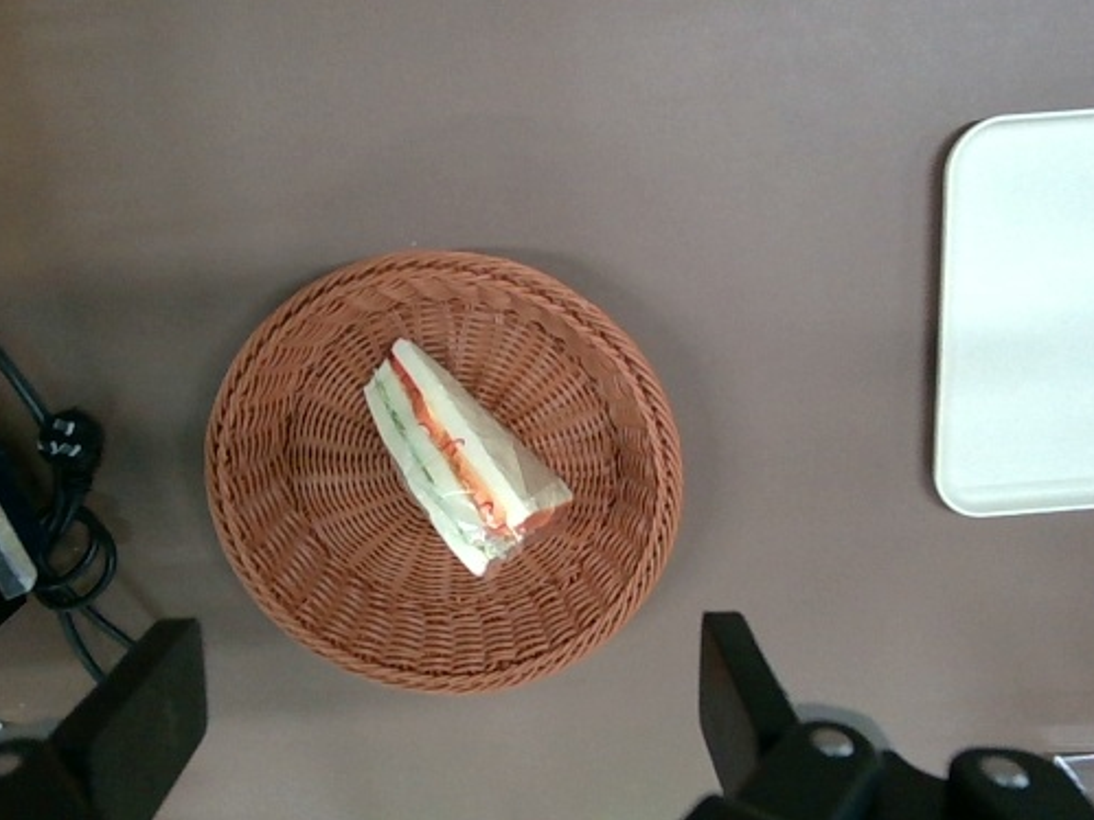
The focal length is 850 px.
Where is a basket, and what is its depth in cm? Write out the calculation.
Location: (294, 529)
Edge pixels: (204, 472), (680, 472)
Apparent size = 680 - 204 = 476 px
Actual size: about 29.2 cm
Depth = focal length * actual size / apparent size = 850 * 29.2 / 476 = 52.1 cm
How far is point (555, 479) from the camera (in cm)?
54.3
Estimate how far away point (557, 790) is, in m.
0.65
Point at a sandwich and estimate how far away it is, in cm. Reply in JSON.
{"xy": [459, 457], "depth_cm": 47.7}
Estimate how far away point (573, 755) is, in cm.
63.9
